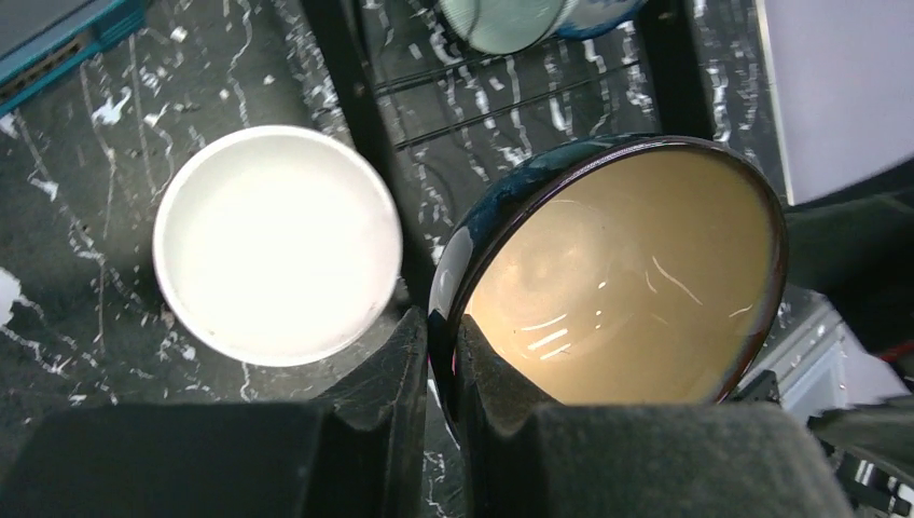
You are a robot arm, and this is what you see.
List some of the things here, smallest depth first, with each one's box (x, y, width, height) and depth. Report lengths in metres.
white bowl: [153, 126, 249, 241]; 0.229 m
black dish rack: [302, 0, 412, 309]; 0.330 m

